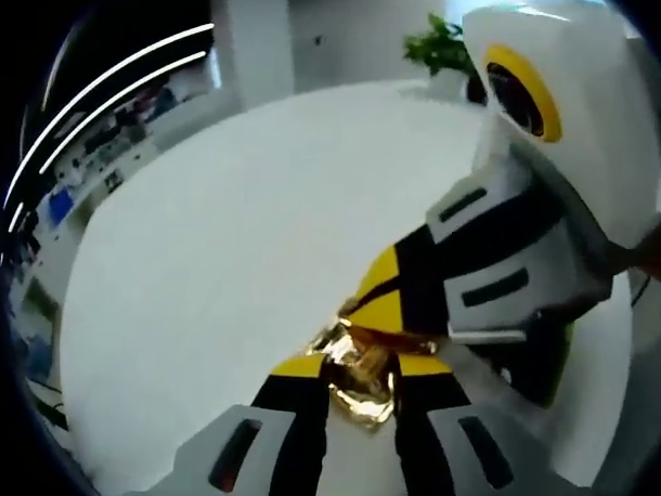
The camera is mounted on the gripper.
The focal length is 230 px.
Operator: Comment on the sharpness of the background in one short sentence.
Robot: The background is blurry and lacks fine detail.
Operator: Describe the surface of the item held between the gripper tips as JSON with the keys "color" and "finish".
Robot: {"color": "gold", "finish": "shiny and crinkled"}
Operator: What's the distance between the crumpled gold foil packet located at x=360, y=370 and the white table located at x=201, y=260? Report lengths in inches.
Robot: 6.9
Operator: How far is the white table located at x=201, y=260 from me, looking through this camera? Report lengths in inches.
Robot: 7.9
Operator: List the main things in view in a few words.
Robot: Grippers, gold wrapped item, white table, green plant
